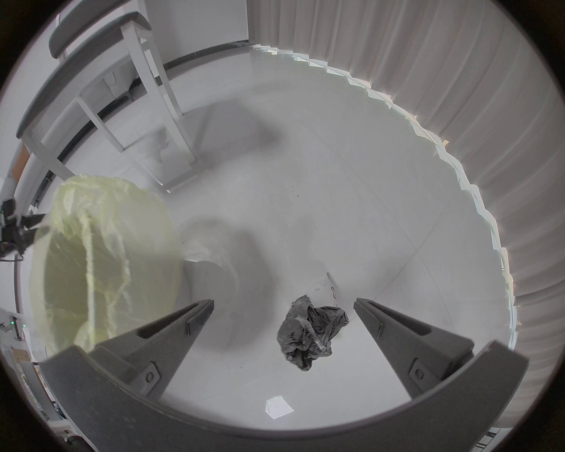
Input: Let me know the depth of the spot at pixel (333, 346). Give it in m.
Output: 0.261 m
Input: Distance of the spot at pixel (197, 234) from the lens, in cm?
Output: 34.0 cm
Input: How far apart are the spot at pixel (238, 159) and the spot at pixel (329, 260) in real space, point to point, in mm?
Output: 374 mm
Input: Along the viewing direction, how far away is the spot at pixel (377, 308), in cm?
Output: 7.2 cm
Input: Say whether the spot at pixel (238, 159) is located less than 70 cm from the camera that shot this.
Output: yes
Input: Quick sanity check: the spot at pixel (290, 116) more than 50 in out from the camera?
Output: no
